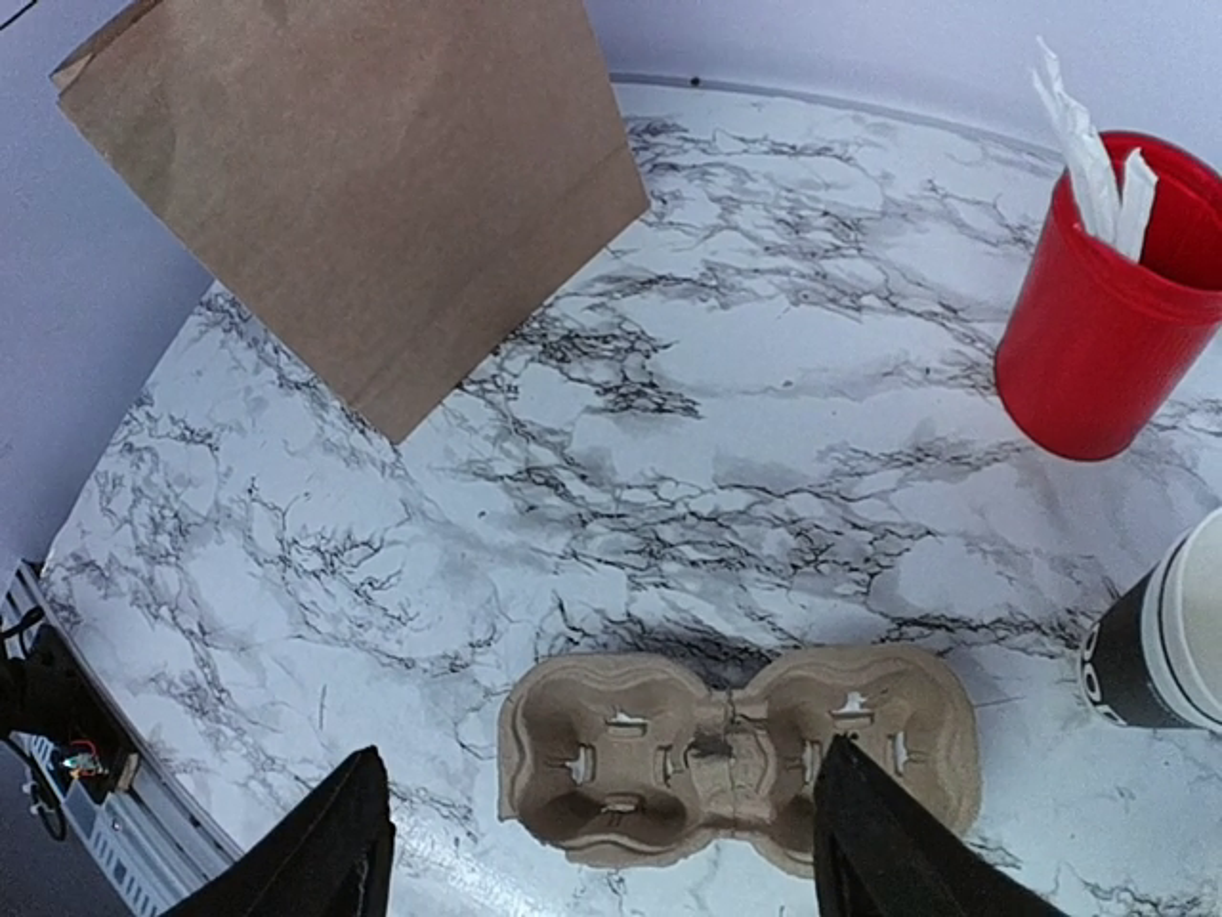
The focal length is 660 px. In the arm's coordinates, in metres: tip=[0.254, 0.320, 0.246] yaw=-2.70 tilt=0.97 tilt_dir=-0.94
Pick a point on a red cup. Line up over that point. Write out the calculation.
Red cup: at (1110, 329)
Spot straight below the gripper: (717, 776)
Offset right in the image ≈ 0.200 m
Offset up in the image ≈ 0.152 m
Image right, in the arm's axes = (cos(yaw), sin(yaw)) = (cos(-2.70), sin(-2.70)) = (-0.904, -0.427)
Image up, in the arm's axes = (-sin(yaw), cos(yaw)) = (0.427, -0.904)
Move = offset right × image right + offset up × image up = 0.200 × (-0.904, -0.427) + 0.152 × (0.427, -0.904) = (-0.116, -0.223) m
Target = tip + move = (0.254, 0.320) + (-0.116, -0.223) = (0.138, 0.097) m
Distance to move = √((-0.116)² + (-0.223)²) = 0.251 m
Lined up to begin with (within 0.02 m)? 0.251 ≥ 0.02, so no
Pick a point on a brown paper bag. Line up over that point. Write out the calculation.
Brown paper bag: at (392, 172)
Spot straight below the gripper: (717, 776)
Offset right in the image ≈ -0.126 m
Offset up in the image ≈ 0.278 m
Image right, in the arm's axes = (cos(yaw), sin(yaw)) = (cos(-2.70), sin(-2.70)) = (-0.904, -0.427)
Image up, in the arm's axes = (-sin(yaw), cos(yaw)) = (0.427, -0.904)
Move = offset right × image right + offset up × image up = -0.126 × (-0.904, -0.427) + 0.278 × (0.427, -0.904) = (0.233, -0.198) m
Target = tip + move = (0.254, 0.320) + (0.233, -0.198) = (0.487, 0.122) m
Distance to move = √(0.233² + (-0.198)²) = 0.306 m
Lined up to begin with (within 0.02 m)? 0.306 ≥ 0.02, so no
